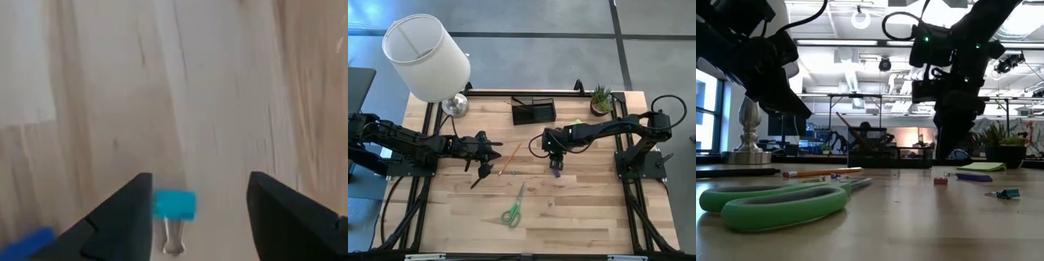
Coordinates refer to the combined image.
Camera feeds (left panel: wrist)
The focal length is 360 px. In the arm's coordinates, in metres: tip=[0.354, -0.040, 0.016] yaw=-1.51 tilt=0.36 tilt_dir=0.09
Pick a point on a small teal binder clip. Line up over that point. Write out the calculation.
Small teal binder clip: at (173, 206)
Going straight down, the gripper lands at: (201, 176)
Error right in the image ~ -0.010 m
Error up in the image ~ -0.010 m
Image right, in the arm's axes = (cos(yaw), sin(yaw)) = (cos(-1.51), sin(-1.51)) = (0.061, -0.998)
Image up, in the arm's axes = (-sin(yaw), cos(yaw)) = (0.998, 0.061)
Move = error right * image right + error up * image up = -0.010 * (0.061, -0.998) + (-0.010) * (0.998, 0.061) = (-0.011, 0.009) m
Goal = tip + move = (0.354, -0.040) + (-0.011, 0.009) = (0.343, -0.031) m
Distance to move = sqrt((-0.011)**2 + 0.009**2) = 0.014 m
Lined up before the move (within 0.02 m)? 0.014 < 0.02, so yes
